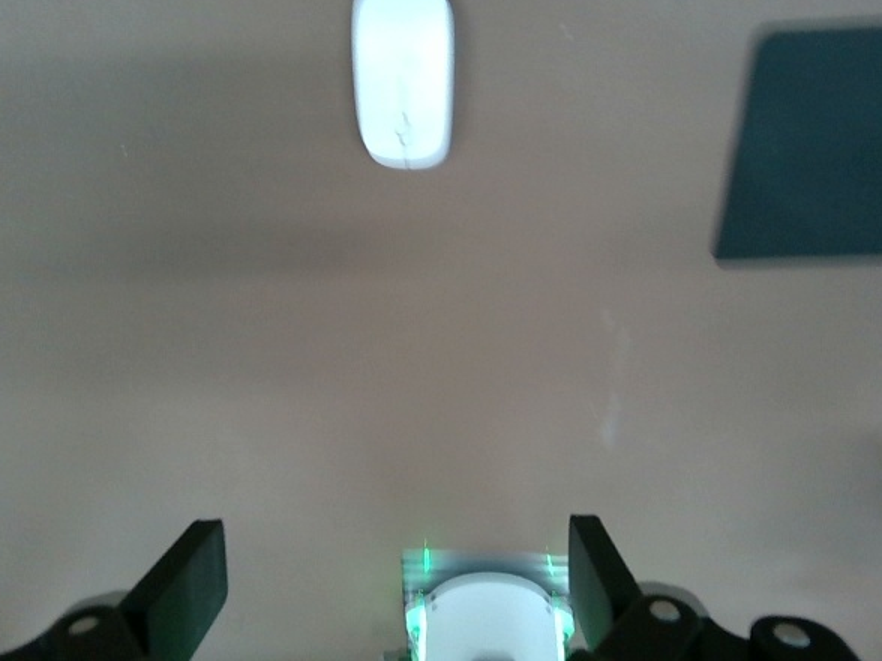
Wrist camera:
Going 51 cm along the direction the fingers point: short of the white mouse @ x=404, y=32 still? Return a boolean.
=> false
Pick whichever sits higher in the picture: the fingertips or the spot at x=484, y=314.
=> the spot at x=484, y=314
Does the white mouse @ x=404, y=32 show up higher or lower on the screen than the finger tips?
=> higher
